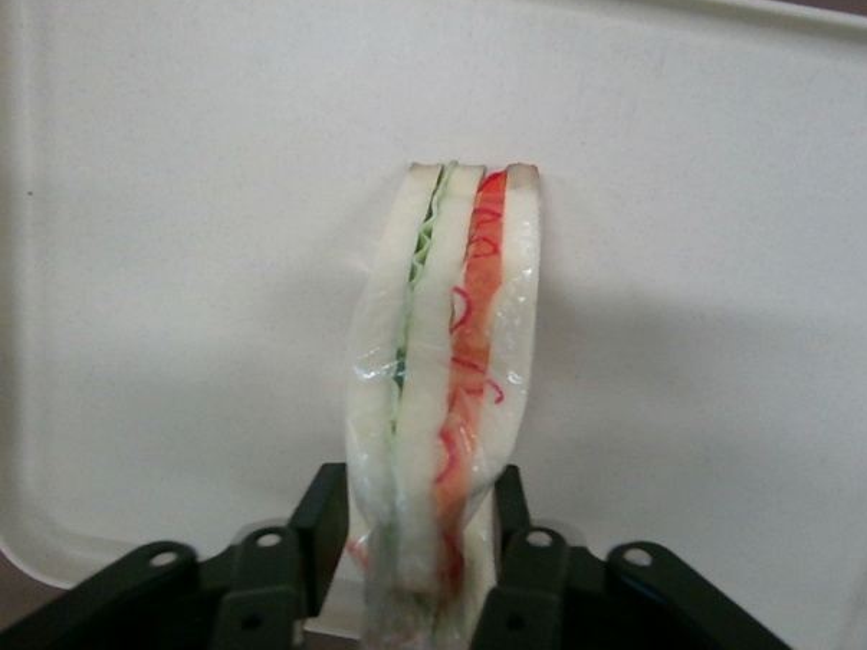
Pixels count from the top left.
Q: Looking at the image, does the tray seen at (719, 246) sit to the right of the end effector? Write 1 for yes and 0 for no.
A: 1
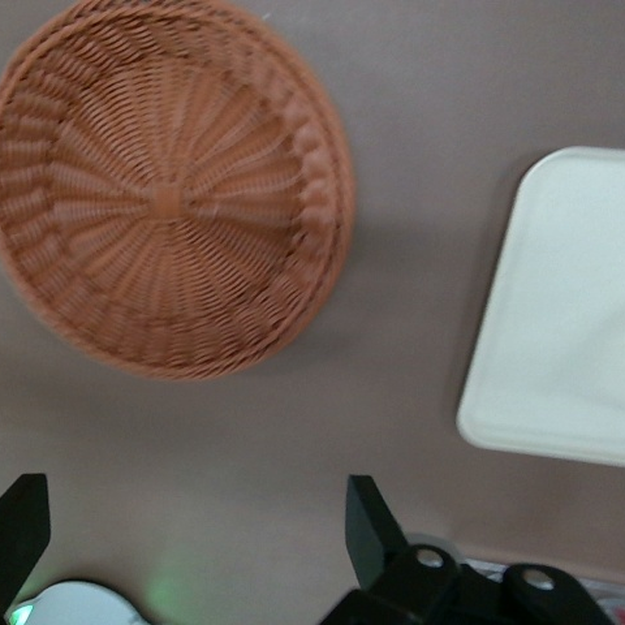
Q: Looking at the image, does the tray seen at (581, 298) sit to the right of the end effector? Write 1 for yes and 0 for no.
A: 1
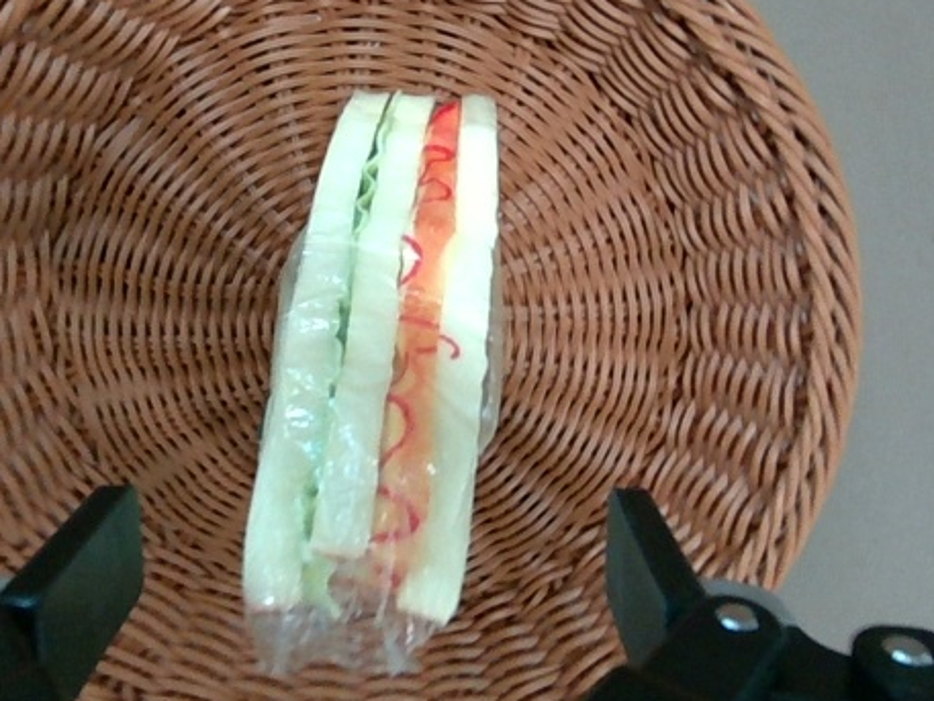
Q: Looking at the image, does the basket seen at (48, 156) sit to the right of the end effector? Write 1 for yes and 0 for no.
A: 0
